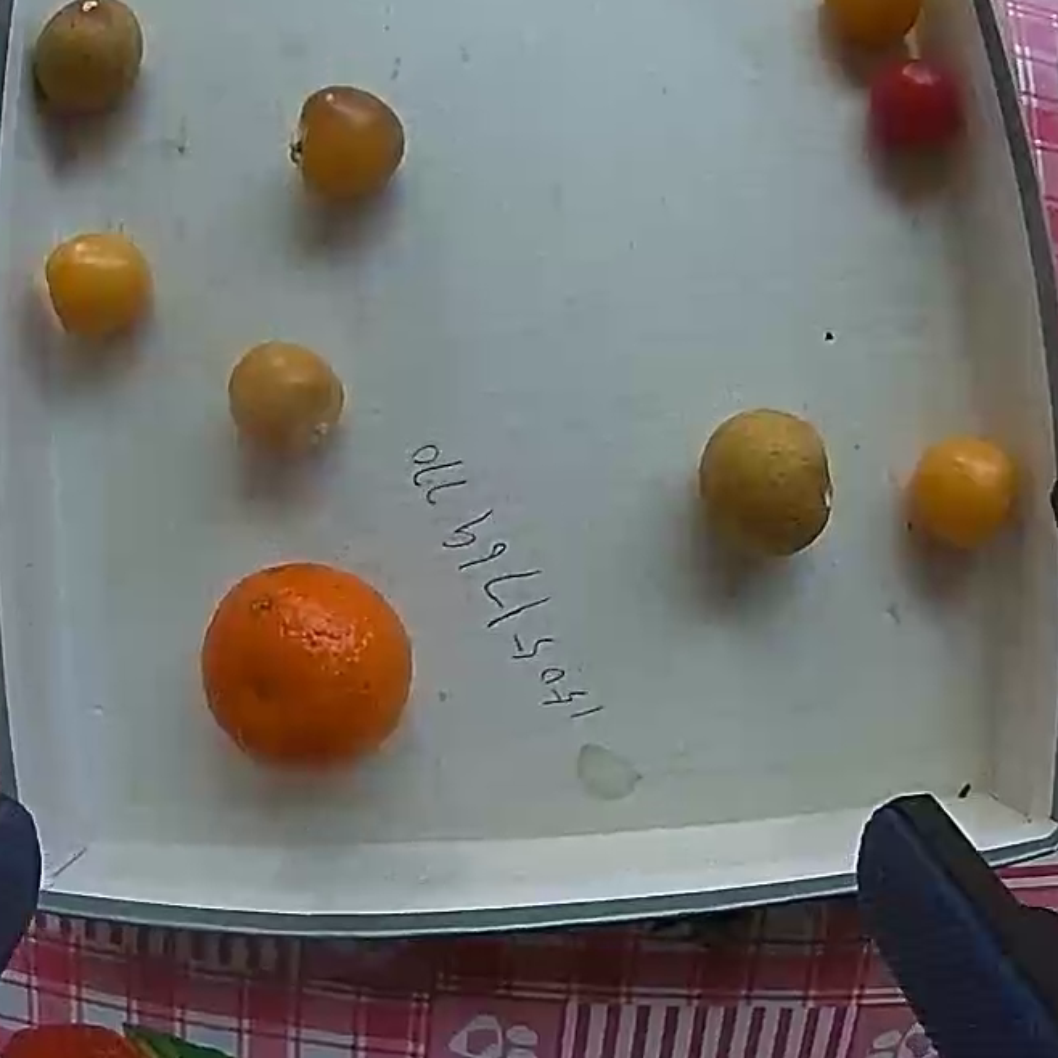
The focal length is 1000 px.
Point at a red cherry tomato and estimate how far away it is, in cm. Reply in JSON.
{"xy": [914, 108], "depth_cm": 18.6}
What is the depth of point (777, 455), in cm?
17.6
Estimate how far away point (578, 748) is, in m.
0.201
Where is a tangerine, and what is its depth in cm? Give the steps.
Position in the image: (306, 652)
Endpoints: (201, 664), (410, 664)
Apparent span = 410 - 201 = 209 px
Actual span ≈ 3.8 cm
Depth = focal length * actual span / apparent span = 1000 * 3.8 / 209 = 18.2 cm
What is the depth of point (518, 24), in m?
0.206
